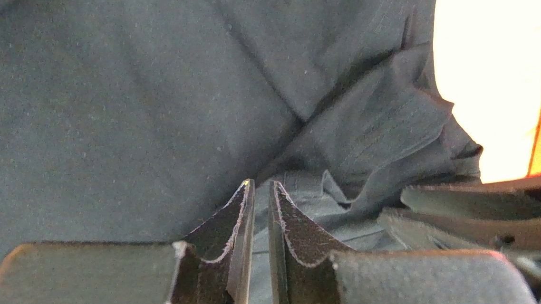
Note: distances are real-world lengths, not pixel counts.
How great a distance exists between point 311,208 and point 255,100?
0.273 feet

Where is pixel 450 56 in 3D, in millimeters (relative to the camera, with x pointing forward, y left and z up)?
(220, -128, 68)

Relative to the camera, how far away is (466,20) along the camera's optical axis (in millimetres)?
215

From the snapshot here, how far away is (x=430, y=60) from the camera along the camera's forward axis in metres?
0.212

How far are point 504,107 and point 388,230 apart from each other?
0.158 m

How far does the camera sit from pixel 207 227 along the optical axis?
89 millimetres

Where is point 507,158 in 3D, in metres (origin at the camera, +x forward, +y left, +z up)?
(0.285, -0.217, -0.006)

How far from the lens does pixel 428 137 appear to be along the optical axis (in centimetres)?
17.9

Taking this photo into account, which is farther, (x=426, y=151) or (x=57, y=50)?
(x=426, y=151)

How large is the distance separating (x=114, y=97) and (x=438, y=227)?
0.595ft

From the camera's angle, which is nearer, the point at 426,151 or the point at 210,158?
the point at 210,158

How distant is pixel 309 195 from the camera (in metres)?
0.200

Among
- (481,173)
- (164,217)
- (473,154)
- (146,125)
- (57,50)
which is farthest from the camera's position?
(481,173)

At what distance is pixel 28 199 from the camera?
150 millimetres

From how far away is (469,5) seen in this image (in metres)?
0.212

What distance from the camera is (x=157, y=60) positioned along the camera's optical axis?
0.150 metres

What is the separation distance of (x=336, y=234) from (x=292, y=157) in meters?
0.074

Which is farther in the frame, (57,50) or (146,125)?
(146,125)

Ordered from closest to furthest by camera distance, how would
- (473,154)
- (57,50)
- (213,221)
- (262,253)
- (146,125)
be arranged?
(213,221) → (57,50) → (146,125) → (262,253) → (473,154)

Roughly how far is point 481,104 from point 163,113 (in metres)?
0.242

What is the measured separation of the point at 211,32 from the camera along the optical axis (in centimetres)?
15.6

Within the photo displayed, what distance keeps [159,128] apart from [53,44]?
59 millimetres

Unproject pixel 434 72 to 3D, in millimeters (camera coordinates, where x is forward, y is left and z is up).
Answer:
(218, -115, 56)
